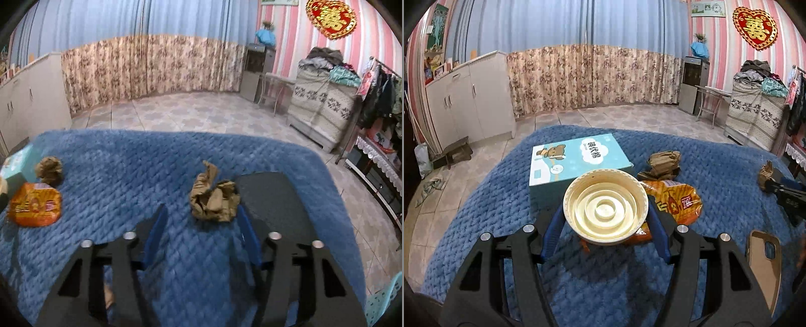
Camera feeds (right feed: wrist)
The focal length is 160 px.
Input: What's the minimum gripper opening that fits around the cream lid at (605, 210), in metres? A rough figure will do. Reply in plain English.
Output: The cream lid at (605, 210) is approximately 0.06 m in width.
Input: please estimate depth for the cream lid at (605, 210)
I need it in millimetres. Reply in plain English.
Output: The cream lid at (605, 210) is at a depth of 107 mm.
